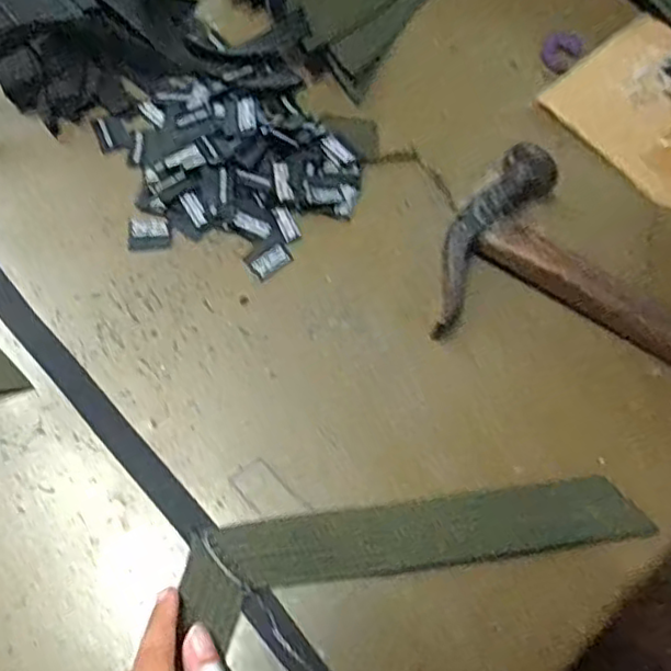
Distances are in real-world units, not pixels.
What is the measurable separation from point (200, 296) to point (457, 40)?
10.09 inches

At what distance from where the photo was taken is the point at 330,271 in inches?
15.92

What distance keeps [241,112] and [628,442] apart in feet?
0.919

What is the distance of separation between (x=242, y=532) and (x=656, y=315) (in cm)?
24.8

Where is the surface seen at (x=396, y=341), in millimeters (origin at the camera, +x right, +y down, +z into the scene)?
(32, 4, 389)

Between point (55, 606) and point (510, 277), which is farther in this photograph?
point (510, 277)

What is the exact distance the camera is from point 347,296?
1.309ft

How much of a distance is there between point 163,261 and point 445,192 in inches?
6.84

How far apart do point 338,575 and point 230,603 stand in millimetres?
53

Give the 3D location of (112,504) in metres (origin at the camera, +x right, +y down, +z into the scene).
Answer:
(-0.111, 0.085, 0.333)

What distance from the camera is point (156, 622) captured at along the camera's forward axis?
11.38 inches

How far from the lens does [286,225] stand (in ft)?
1.345

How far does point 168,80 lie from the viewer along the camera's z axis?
0.444 m

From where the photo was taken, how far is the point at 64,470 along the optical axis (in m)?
0.338

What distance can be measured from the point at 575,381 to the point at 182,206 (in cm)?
23.9

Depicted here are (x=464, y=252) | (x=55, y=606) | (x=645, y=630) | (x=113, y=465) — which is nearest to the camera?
(x=55, y=606)

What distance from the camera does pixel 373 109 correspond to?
0.461 meters

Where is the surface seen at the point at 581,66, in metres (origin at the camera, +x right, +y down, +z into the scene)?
(0.157, -0.173, 0.485)

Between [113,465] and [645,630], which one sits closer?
[113,465]

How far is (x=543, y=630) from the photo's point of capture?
0.337 meters

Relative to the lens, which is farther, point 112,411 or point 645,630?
point 645,630

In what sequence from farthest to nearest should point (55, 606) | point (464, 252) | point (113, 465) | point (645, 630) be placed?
point (645, 630)
point (464, 252)
point (113, 465)
point (55, 606)

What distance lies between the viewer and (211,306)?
386 mm
